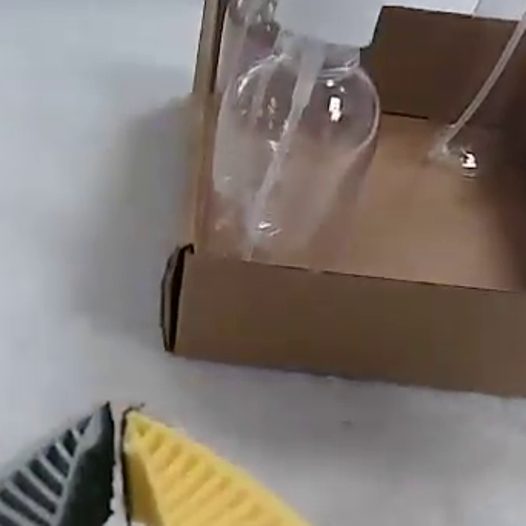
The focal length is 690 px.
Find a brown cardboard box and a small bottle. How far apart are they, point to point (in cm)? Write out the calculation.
Brown cardboard box: at (442, 316), depth: about 21.9 cm
Small bottle: at (297, 119), depth: about 18.1 cm
Gap across the image: about 7.5 cm
Depth gap = 21.9 - 18.1 = 3.8 cm
Total distance = sqrt(gap across the image^2 + depth gap^2) = sqrt(7.5^2 + 3.8^2) = 8.4 cm
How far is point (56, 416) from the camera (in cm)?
23.4
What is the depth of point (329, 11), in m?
0.161
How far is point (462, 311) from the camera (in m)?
0.216
